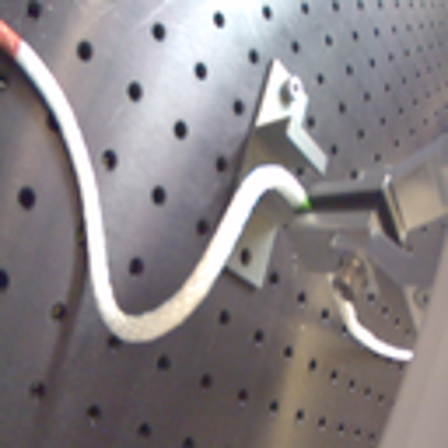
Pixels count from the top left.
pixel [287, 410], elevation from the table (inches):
0.0
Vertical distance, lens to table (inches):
5.5
